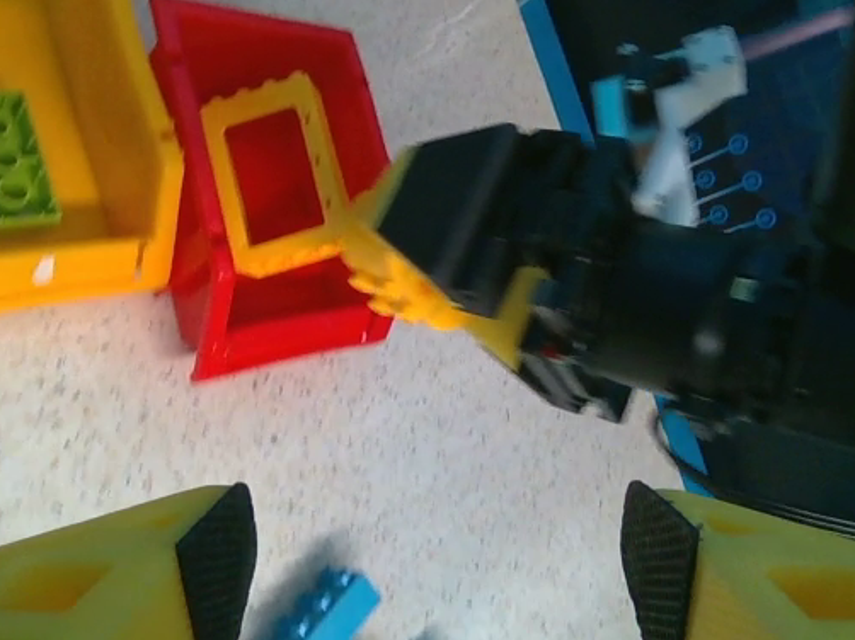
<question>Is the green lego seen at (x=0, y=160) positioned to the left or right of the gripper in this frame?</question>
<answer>Left</answer>
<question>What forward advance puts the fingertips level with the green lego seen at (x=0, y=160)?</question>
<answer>Approximately 8.6 in</answer>
